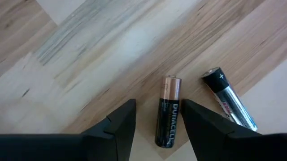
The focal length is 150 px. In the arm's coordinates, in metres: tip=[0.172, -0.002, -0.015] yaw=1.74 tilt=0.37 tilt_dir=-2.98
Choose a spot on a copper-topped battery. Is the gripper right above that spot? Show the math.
Copper-topped battery: pixel (169, 112)
Where the gripper would land: (158, 107)
Offset right in the picture ~ 0.006 m
Offset up in the picture ~ -0.001 m
Picture right, in the arm's axes = (cos(yaw), sin(yaw)) = (cos(1.74), sin(1.74)) = (-0.168, 0.986)
Picture up, in the arm's axes = (-sin(yaw), cos(yaw)) = (-0.986, -0.168)
Move = offset right * picture right + offset up * picture up = 0.006 * (-0.168, 0.986) + (-0.001) * (-0.986, -0.168) = (0.000, 0.006) m
Target = tip + move = (0.172, -0.002) + (0.000, 0.006) = (0.172, 0.004) m
Distance to move = sqrt(0.000**2 + 0.006**2) = 0.006 m
Lined up (within 0.02 m)? 0.006 < 0.02, so yes
